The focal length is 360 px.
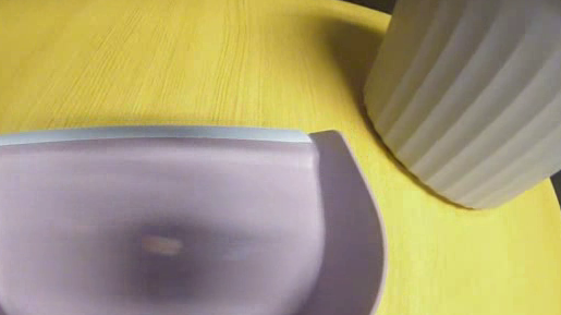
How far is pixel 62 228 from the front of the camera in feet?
0.457

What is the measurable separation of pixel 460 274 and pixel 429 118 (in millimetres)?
134

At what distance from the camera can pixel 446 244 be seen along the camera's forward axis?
0.259 metres

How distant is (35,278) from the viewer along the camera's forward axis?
0.121 meters

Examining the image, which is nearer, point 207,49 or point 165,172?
point 165,172

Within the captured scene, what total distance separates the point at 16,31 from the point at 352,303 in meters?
0.498

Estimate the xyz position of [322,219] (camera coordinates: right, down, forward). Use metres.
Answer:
(0.023, 0.035, 0.177)

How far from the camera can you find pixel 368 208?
16.1 cm

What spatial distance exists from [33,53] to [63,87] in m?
0.099

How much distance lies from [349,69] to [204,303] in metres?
0.341

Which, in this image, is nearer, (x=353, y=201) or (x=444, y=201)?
(x=353, y=201)

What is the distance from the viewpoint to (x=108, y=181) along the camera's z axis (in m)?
0.156

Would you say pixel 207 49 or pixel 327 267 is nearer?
pixel 327 267

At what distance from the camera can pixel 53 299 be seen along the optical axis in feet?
0.391

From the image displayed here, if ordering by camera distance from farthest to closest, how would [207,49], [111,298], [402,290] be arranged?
[207,49], [402,290], [111,298]

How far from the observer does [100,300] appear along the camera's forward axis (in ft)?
0.416

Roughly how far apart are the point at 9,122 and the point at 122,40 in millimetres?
168

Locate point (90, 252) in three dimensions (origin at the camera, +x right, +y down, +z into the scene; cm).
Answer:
(-8.7, 4.8, 13.8)

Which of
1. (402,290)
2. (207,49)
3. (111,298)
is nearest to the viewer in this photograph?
(111,298)

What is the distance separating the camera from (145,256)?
145mm

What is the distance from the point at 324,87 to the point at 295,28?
14.3 cm

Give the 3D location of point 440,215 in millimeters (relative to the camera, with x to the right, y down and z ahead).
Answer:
(141, 44, 277)

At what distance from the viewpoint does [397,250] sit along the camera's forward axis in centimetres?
24.1
